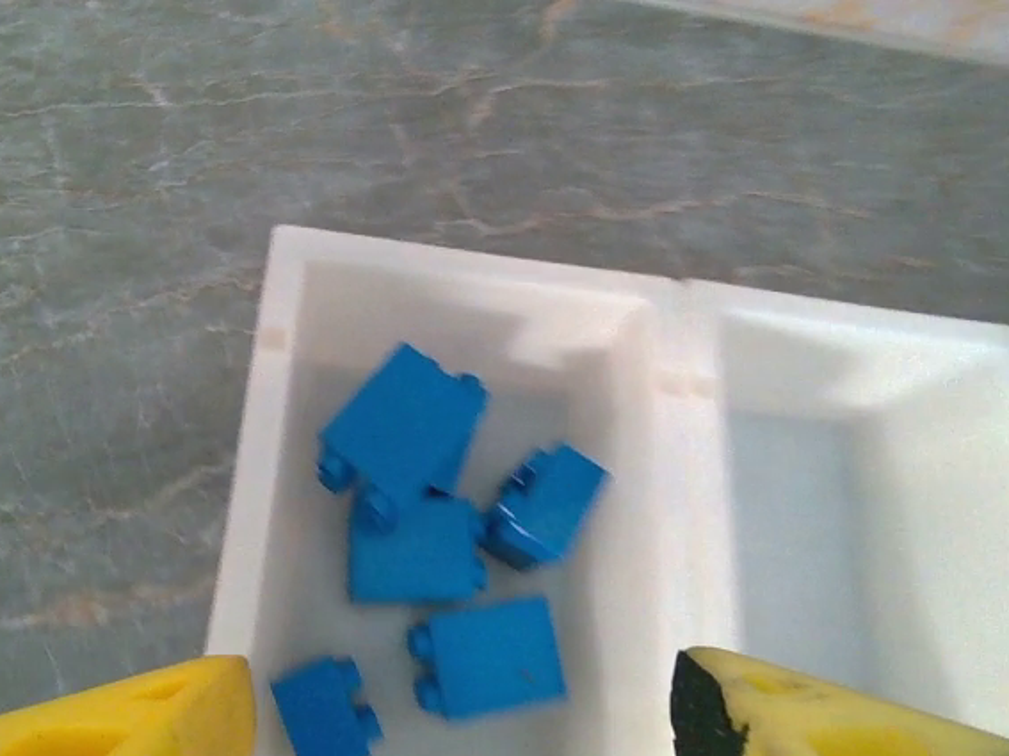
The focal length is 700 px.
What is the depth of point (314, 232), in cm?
19.5
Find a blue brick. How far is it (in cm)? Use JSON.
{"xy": [490, 659], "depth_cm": 21.1}
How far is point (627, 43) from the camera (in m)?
0.343
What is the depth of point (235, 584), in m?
0.165
